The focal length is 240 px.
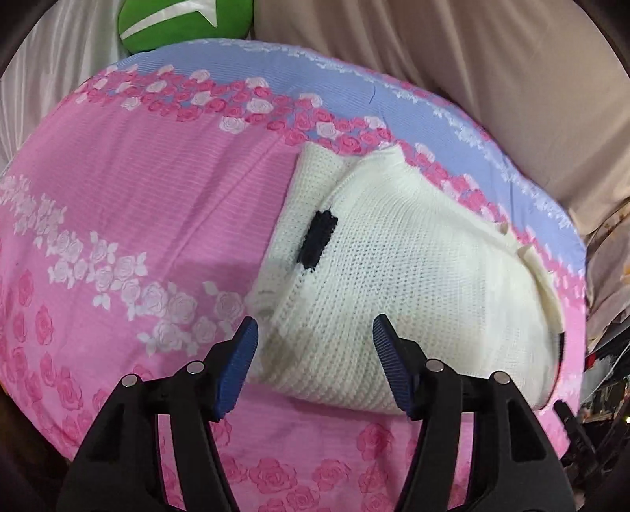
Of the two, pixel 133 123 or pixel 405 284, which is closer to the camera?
pixel 405 284

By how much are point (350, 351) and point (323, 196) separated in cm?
13.2

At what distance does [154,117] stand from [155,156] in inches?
3.94

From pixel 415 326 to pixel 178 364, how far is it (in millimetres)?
192

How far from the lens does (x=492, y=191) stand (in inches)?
14.11

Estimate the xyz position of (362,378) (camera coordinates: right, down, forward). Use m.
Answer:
(0.033, 0.084, 0.149)

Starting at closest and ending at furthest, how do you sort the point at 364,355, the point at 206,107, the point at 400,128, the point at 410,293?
the point at 364,355 → the point at 410,293 → the point at 206,107 → the point at 400,128

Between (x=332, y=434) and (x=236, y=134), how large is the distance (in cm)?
33.5

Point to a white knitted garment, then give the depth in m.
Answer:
(393, 275), 0.185 m

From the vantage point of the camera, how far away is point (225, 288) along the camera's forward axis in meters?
0.190

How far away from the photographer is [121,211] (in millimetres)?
186

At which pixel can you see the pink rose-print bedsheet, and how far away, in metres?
(138, 205), 0.196 metres

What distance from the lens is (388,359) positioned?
0.306ft

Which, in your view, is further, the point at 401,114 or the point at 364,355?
the point at 401,114

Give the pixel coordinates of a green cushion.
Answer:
(181, 23)

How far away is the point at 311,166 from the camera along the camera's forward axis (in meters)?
0.221

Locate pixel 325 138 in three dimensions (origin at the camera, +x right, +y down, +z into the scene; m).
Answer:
(0.016, -0.157, 0.296)

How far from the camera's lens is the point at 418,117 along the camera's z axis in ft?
1.201

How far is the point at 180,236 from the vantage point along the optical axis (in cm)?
19.6

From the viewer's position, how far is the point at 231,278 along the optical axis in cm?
19.5
